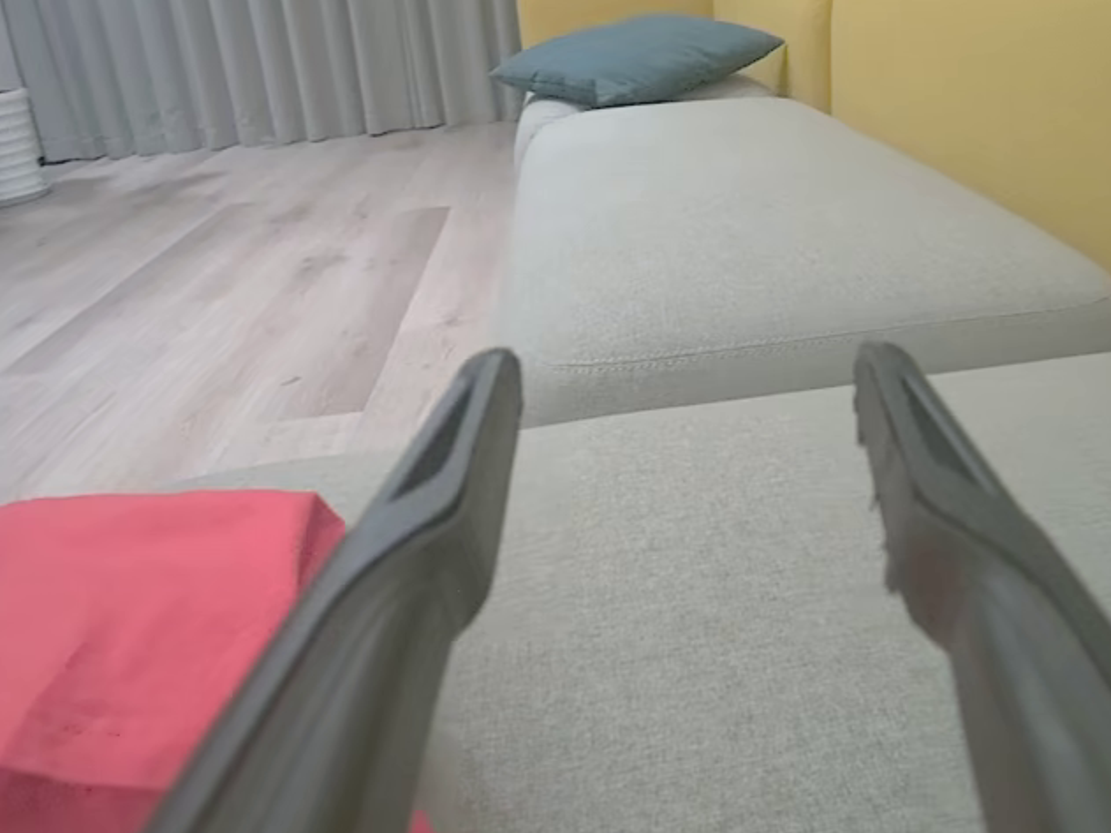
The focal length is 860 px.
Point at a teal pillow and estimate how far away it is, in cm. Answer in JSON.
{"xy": [640, 60], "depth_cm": 170.9}
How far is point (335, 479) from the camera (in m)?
0.467
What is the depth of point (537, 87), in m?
1.840
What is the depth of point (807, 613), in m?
0.331
